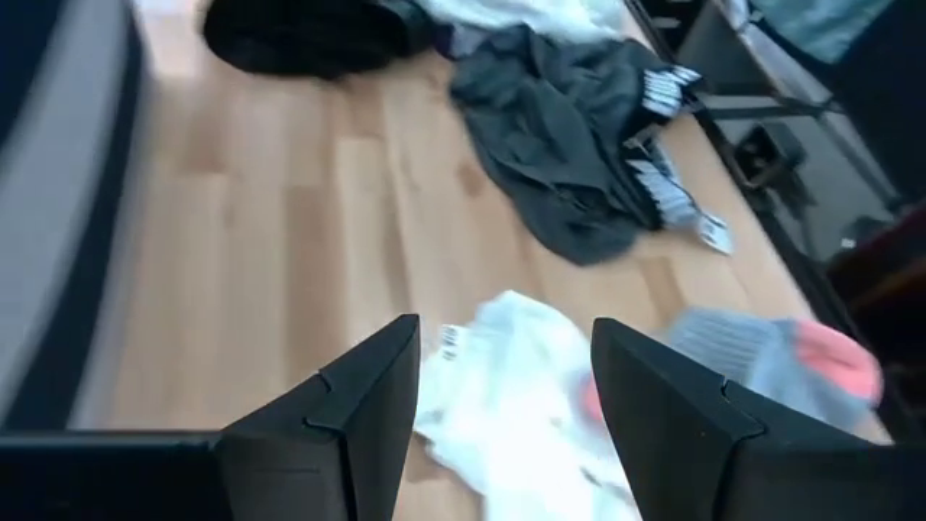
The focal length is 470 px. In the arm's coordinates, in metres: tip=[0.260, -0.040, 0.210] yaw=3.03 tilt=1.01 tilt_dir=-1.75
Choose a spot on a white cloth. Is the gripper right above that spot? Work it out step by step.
White cloth: at (507, 391)
Going straight down, the gripper lands at: (448, 511)
Gap right in the picture ≈ 0.032 m
Gap up in the picture ≈ 0.062 m
Picture right, in the arm's axes = (cos(yaw), sin(yaw)) = (cos(3.03), sin(3.03)) = (-0.994, 0.111)
Picture up, in the arm's axes = (-sin(yaw), cos(yaw)) = (-0.111, -0.994)
Move = gap right × picture right + gap up × picture up = 0.032 × (-0.994, 0.111) + 0.062 × (-0.111, -0.994) = (-0.039, -0.058) m
New position = tip + move = (0.260, -0.040) + (-0.039, -0.058) = (0.221, -0.098) m
Length of the move = √((-0.039)² + (-0.058)²) = 0.070 m
Lined up (within 0.02 m)? 0.070 ≥ 0.02, so no
